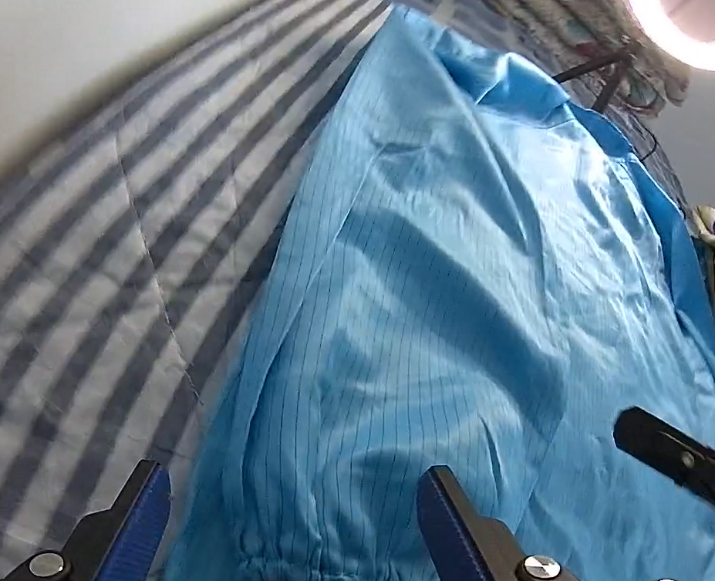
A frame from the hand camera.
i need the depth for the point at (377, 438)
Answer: 18.9 centimetres
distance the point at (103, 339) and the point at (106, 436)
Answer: 4.4 centimetres
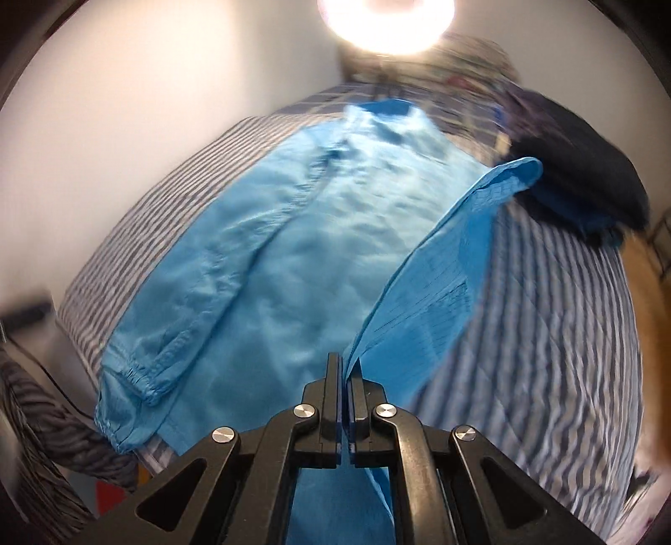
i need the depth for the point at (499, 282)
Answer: 24.0 centimetres
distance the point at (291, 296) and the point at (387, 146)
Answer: 34.1 centimetres
